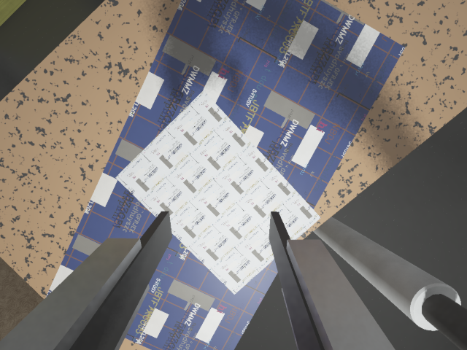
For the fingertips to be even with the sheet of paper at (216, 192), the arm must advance 185 millimetres.
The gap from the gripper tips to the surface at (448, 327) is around 419 millimetres.
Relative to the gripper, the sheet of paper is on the left.
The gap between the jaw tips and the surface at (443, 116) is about 430 millimetres.
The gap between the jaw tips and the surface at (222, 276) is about 258 millimetres.
